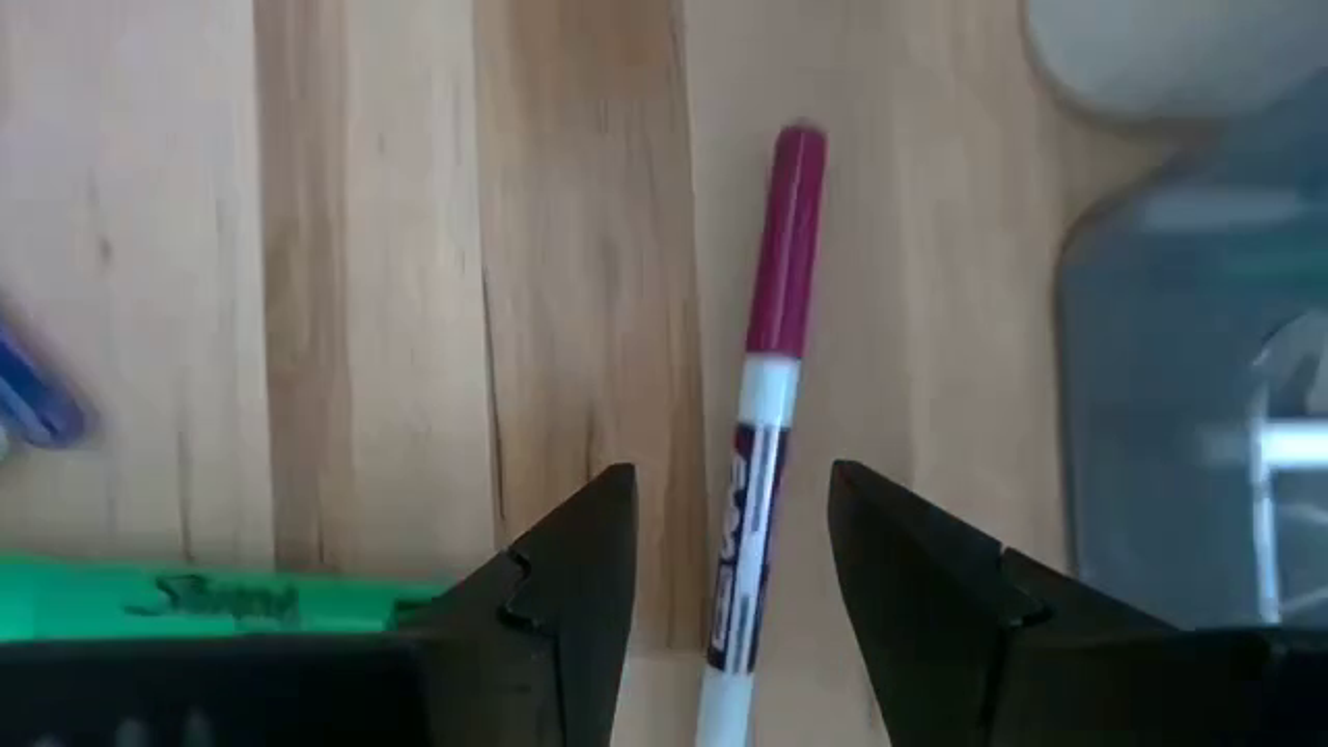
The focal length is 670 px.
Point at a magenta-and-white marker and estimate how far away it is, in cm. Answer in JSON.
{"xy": [777, 328], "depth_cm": 13.3}
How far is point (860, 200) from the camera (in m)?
0.144
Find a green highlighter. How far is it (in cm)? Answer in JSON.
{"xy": [67, 600], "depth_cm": 12.1}
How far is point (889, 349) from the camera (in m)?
0.144
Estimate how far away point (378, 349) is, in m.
0.138
